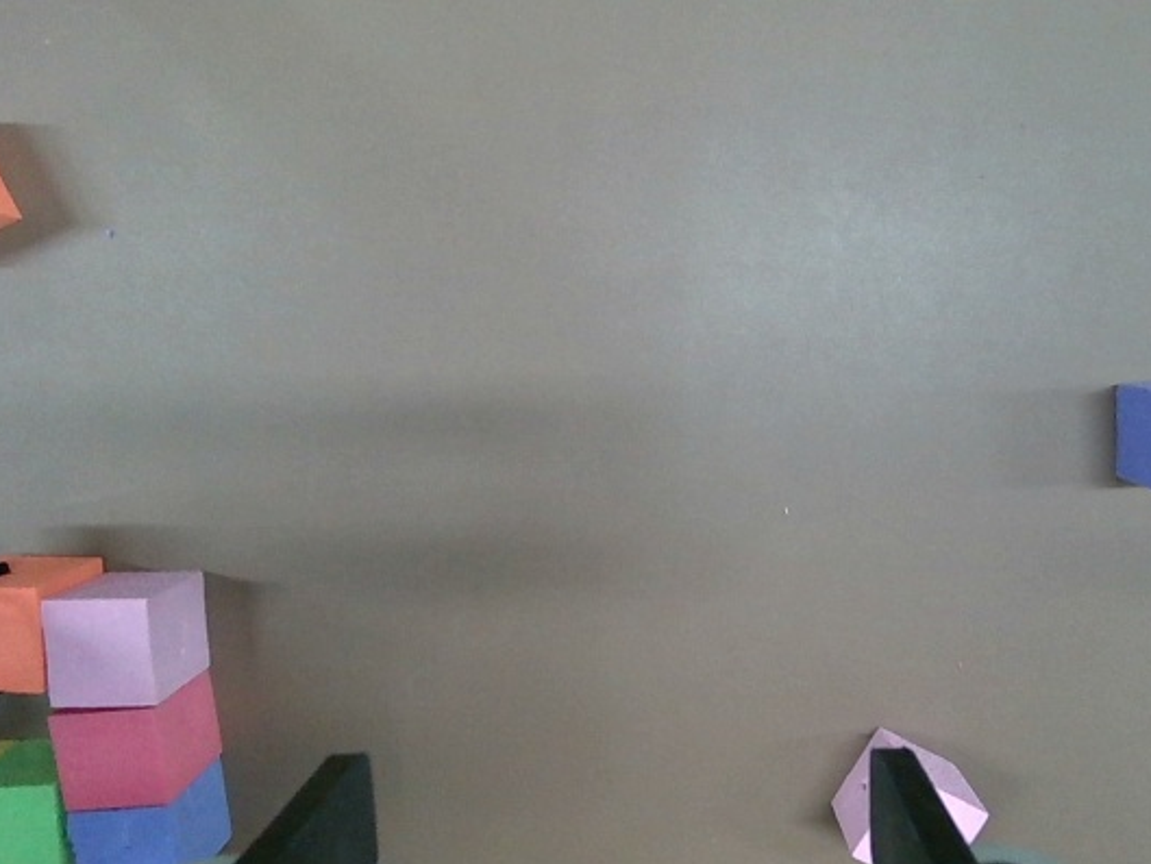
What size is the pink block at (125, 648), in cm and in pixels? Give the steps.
Actual size ≈ 7.8 cm
Endpoints: (123, 573), (127, 705)
Size in the image = √((127 − 123)² + (705 − 573)²) = 132 px
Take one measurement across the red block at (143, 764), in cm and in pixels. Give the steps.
Actual size ≈ 5.6 cm
Endpoints: (129, 711), (154, 803)
Size in the image = √((154 − 129)² + (803 − 711)²) = 95 px
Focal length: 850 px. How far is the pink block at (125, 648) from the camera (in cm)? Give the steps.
Distance from the camera = focal length × actual size / size in the image = 850 × 7.8 / 132 = 50.2 cm
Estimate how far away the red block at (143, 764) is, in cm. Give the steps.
Distance from the camera = focal length × actual size / size in the image = 850 × 5.6 / 95 = 50.1 cm
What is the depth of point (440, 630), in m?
0.528
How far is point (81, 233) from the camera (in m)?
0.488
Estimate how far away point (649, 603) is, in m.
0.529
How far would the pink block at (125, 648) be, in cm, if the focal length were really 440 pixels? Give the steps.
Distance from the camera = focal length × actual size / size in the image = 440 × 7.8 / 132 = 26.0 cm
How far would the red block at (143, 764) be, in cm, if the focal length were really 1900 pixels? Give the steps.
Distance from the camera = focal length × actual size / size in the image = 1900 × 5.6 / 95 = 112.0 cm
